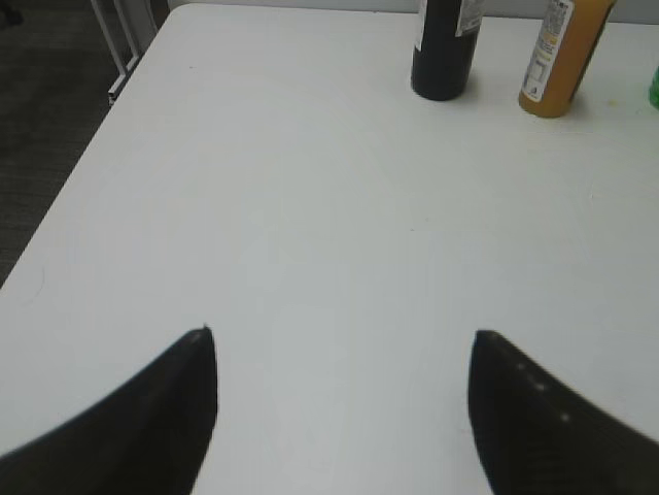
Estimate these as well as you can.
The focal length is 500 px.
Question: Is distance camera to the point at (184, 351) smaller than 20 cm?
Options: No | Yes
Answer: Yes

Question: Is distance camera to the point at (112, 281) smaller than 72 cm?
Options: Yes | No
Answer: Yes

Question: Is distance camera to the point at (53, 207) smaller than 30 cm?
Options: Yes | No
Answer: No

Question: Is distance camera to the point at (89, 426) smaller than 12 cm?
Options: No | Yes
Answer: Yes

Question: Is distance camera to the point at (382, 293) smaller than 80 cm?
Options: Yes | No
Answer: Yes

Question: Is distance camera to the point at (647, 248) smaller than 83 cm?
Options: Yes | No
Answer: Yes

